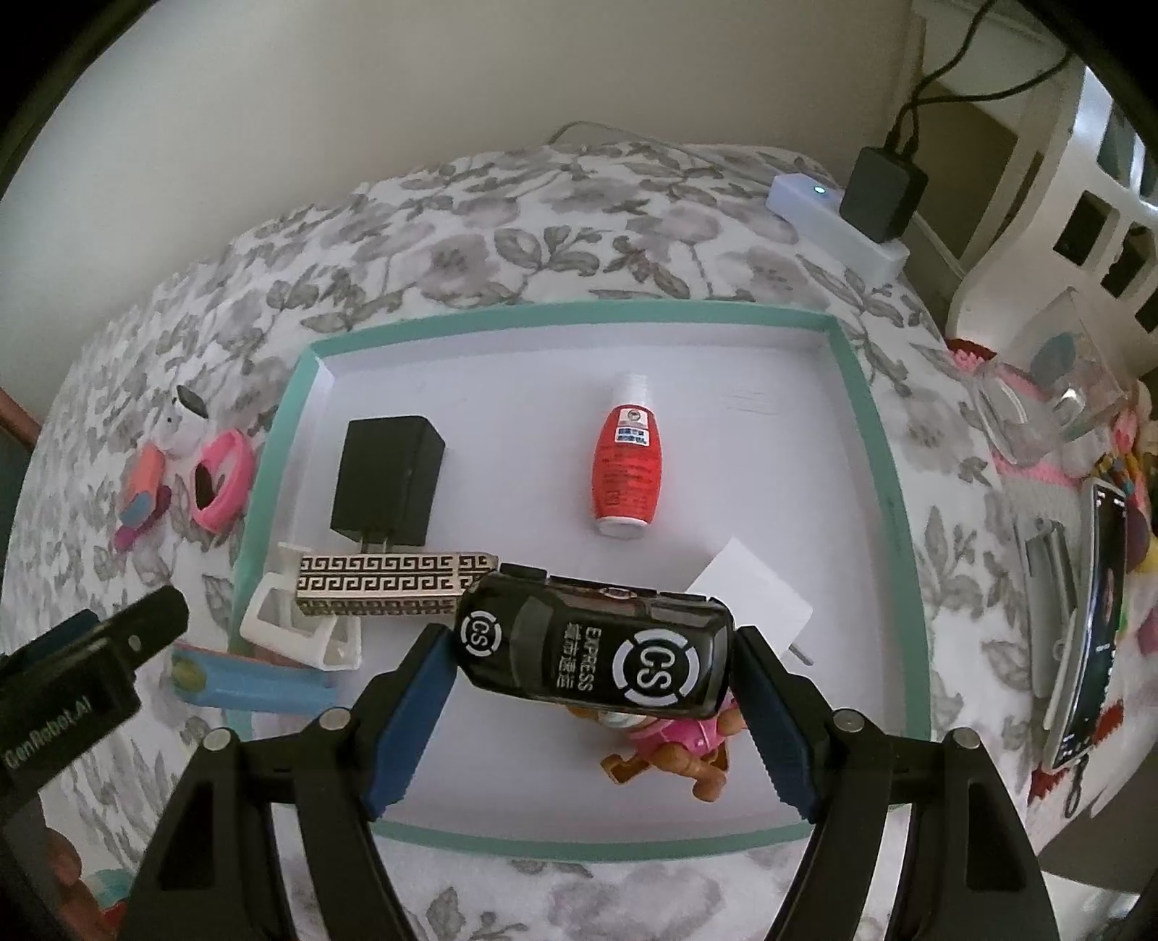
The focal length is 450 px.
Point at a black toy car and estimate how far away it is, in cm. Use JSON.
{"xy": [594, 655], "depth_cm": 9.4}
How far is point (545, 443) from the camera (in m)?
0.200
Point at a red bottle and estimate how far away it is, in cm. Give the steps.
Position in the image: (625, 463)
Endpoints: (593, 456), (661, 456)
Size in the image = 661 - 593 = 68 px
Actual size ≈ 2.7 cm
Distance = focal length · actual size / size in the image = 450 · 2.7 / 68 = 17.9 cm
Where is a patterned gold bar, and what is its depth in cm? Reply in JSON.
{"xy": [394, 583], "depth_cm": 15.0}
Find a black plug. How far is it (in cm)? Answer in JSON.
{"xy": [860, 211], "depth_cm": 21.0}
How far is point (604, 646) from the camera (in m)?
0.094
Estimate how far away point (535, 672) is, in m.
0.097
